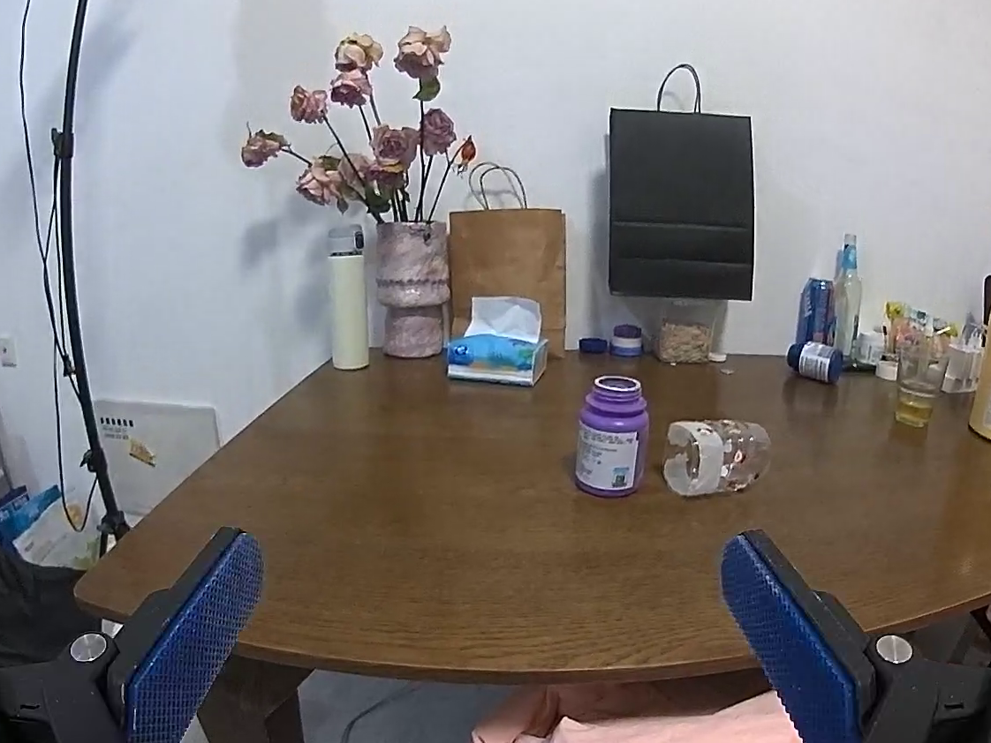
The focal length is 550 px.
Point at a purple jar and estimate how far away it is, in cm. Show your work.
Location: (611, 436)
Endpoints: (577, 433), (647, 440)
Apparent size = sqrt((647 - 577)**2 + (440 - 433)**2) = 70 px
Real size ~ 6.2 cm
Distance from the camera = focal length * real size / apparent size = 550 * 6.2 / 70 = 48.7 cm
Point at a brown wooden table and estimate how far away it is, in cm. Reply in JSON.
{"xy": [406, 520], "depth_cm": 43.9}
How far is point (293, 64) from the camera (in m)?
0.931
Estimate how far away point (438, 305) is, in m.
0.965
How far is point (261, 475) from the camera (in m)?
0.504
